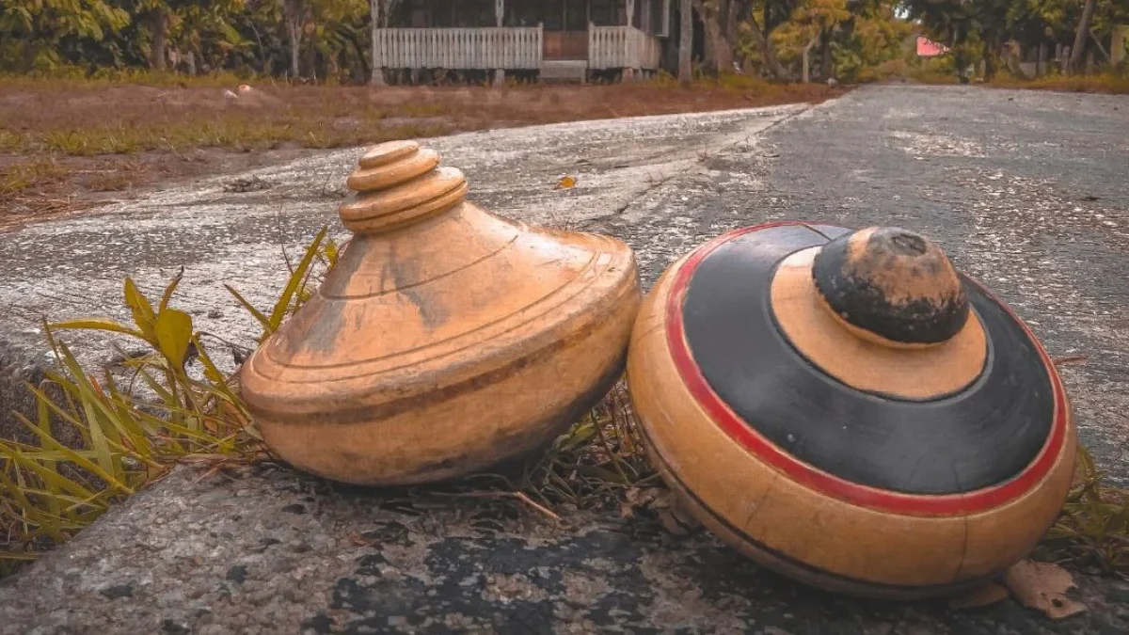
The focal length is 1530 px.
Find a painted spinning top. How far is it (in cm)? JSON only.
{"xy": [851, 409], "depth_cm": 32.5}
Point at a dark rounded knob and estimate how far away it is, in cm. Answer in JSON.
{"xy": [892, 286], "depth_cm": 32.9}
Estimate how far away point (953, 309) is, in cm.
33.0
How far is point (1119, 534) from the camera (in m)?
0.369
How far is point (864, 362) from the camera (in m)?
0.332
